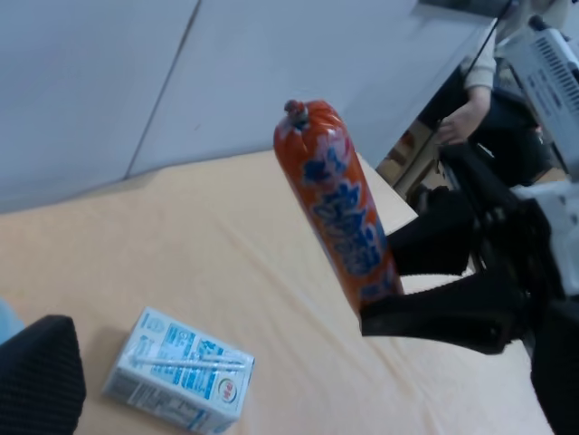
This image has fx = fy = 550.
depth at the spot at pixel (166, 375): 0.43 m.
true distance the spot at pixel (97, 159) to the spot at pixel (318, 313): 0.29 m.
the spot at pixel (318, 313) distance from viewpoint: 0.62 m.
true distance the spot at pixel (244, 287) to the spot at pixel (81, 369): 0.47 m.
depth gap the spot at pixel (479, 417) vs the spot at pixel (81, 369): 0.51 m.
